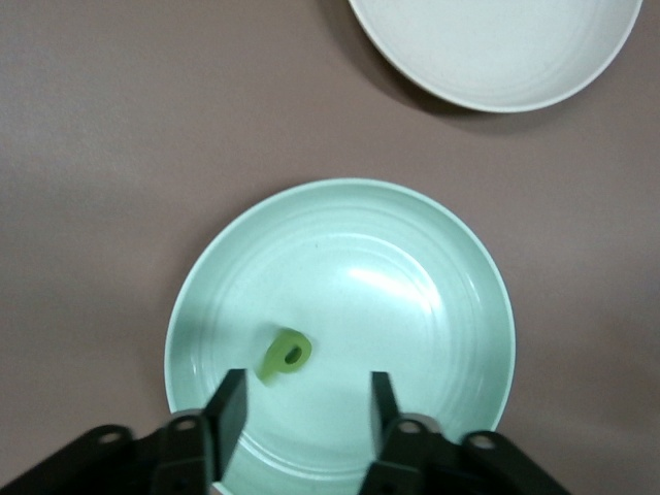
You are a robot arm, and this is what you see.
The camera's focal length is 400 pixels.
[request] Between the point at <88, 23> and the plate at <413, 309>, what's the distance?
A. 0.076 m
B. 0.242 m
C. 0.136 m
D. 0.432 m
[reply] B. 0.242 m
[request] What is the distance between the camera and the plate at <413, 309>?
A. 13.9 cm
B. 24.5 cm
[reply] B. 24.5 cm
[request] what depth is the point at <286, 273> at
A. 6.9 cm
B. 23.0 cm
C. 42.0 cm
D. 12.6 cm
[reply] B. 23.0 cm
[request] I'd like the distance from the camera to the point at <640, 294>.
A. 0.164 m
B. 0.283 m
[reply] B. 0.283 m
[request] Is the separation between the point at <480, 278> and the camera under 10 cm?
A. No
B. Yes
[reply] A. No
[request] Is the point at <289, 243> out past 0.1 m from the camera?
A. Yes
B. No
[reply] A. Yes
